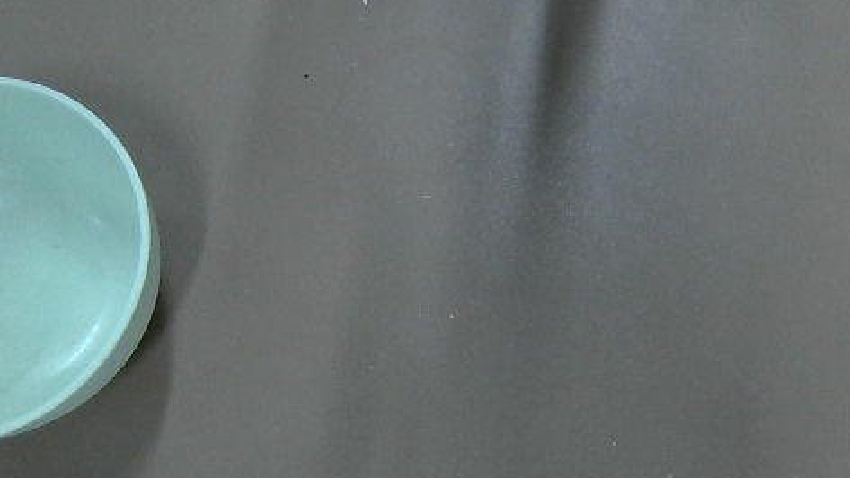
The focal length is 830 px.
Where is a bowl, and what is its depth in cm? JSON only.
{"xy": [8, 259], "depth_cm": 33.9}
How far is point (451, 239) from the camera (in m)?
0.345
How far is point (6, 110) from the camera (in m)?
0.311
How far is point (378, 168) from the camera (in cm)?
35.2
